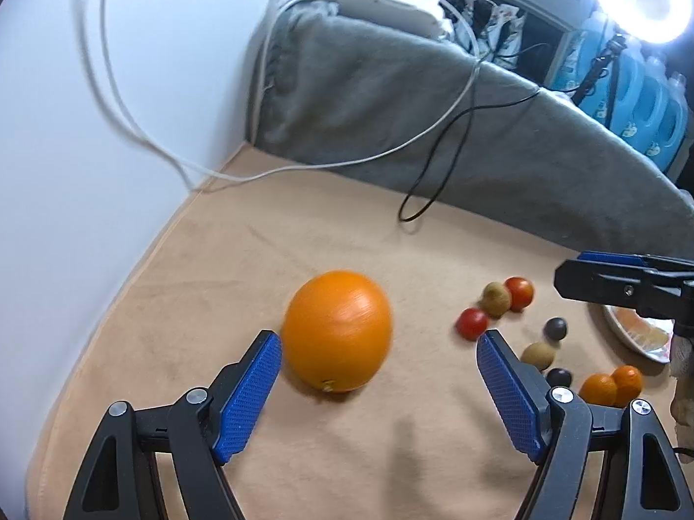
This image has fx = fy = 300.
Determine the physical width of the orange seen at [337, 329]. I need it in centimeters. 5.9
Find the distance between the orange seen at [337, 329] and the grey cloth-covered ledge seen at [351, 88]. I need it in centimeters. 26.7
At what distance from the camera does the grey cloth-covered ledge appear? I need it in centimeters. 30.0
